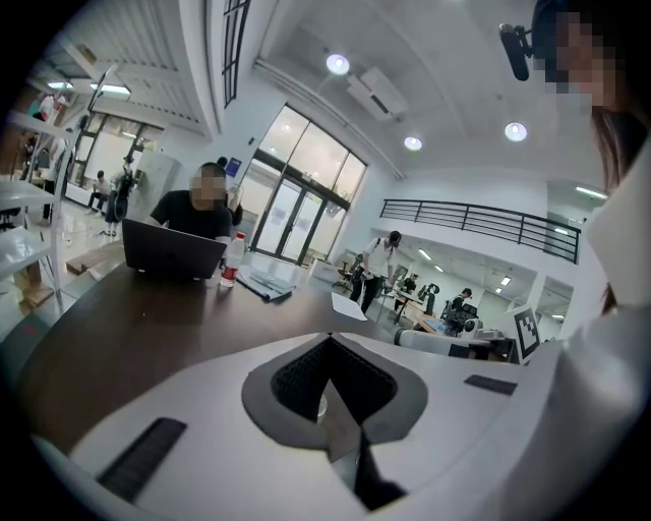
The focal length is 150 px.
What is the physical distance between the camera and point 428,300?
2048 mm

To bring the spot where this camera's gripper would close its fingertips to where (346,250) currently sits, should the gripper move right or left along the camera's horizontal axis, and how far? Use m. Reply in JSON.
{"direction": "right", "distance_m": 0.587}

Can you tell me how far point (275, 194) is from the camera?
389.5 cm

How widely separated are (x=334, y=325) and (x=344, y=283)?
3821 mm

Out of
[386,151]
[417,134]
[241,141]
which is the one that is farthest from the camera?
[386,151]

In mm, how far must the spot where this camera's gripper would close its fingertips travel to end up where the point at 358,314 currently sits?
808

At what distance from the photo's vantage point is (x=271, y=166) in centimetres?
358.7

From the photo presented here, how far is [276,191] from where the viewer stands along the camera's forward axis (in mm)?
3881

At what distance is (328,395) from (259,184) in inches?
172.58

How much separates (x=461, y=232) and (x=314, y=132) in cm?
496.0

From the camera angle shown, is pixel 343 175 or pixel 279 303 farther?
pixel 343 175

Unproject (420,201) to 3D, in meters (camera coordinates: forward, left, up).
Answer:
(4.237, -2.882, 1.742)

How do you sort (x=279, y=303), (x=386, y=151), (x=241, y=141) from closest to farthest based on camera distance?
(x=279, y=303)
(x=241, y=141)
(x=386, y=151)

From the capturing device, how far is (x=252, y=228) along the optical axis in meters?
3.766

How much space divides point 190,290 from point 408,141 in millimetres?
5465

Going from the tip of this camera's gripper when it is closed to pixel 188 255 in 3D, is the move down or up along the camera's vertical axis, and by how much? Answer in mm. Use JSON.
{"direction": "up", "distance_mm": 59}

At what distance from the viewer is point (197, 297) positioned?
39.4 cm

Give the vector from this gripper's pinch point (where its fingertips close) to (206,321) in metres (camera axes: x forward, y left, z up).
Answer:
(0.225, 0.334, -0.117)

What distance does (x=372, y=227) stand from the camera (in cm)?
527.8

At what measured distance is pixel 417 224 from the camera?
4219 mm

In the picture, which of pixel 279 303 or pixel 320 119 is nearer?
pixel 279 303

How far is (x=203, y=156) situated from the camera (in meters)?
2.470

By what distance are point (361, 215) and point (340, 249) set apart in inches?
54.16

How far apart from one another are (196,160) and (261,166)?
158.7 cm

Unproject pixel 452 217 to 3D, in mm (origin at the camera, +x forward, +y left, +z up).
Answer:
(3482, -3392, 1110)

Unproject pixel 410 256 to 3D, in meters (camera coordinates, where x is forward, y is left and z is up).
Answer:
(5.283, -3.029, 0.029)
